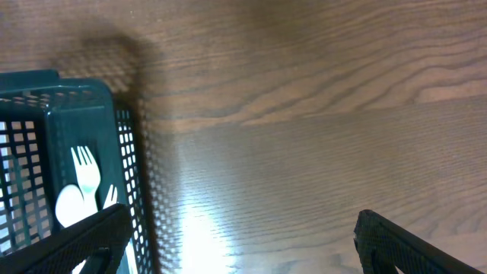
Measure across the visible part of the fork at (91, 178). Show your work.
True size ≈ 2.6 cm
Opposite edges: (77, 182), (100, 177)
Size in the image = sqrt((100 - 77)^2 + (182 - 177)^2) = 24 px
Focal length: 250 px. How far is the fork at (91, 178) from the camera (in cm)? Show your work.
Depth = focal length * true size / size in the image = 250 * 2.6 / 24 = 27.1 cm
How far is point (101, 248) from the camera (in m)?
0.080
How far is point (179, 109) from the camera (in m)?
0.295
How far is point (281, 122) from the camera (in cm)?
30.2
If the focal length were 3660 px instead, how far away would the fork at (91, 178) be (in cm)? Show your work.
Depth = focal length * true size / size in the image = 3660 * 2.6 / 24 = 396.5 cm
